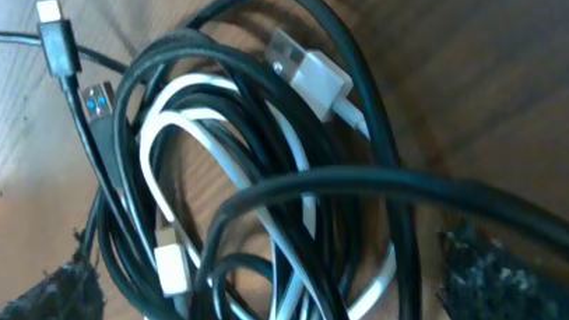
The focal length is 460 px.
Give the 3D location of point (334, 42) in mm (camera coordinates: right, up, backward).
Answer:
(12, 28, -107)

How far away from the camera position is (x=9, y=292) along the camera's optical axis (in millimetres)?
364

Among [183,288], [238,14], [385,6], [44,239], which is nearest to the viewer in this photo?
[385,6]

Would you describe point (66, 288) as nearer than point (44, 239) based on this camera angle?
Yes

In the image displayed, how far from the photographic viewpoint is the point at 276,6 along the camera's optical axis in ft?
0.426

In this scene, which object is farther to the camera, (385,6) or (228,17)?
(228,17)

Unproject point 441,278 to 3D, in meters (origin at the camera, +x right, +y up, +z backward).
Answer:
(0.030, -0.022, -0.090)

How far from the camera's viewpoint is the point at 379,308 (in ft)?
0.379

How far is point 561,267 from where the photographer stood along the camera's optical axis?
86mm

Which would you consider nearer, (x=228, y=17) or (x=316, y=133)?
(x=316, y=133)

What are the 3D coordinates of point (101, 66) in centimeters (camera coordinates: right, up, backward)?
(-8.9, 4.5, -21.2)

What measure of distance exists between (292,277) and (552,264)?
54 mm

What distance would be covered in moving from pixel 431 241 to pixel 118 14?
166mm

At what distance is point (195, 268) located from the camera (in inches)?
6.55

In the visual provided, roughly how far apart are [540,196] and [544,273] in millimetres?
14

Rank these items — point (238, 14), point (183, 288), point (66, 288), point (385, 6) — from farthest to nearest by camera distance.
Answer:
1. point (183, 288)
2. point (238, 14)
3. point (385, 6)
4. point (66, 288)

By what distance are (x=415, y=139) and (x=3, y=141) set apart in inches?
13.99

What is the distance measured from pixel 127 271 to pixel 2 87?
258 mm

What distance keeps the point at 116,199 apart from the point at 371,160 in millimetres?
102

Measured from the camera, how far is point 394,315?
0.371ft

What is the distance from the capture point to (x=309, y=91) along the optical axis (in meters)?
0.117

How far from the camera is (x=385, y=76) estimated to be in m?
0.108

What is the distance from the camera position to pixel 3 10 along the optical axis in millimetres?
328
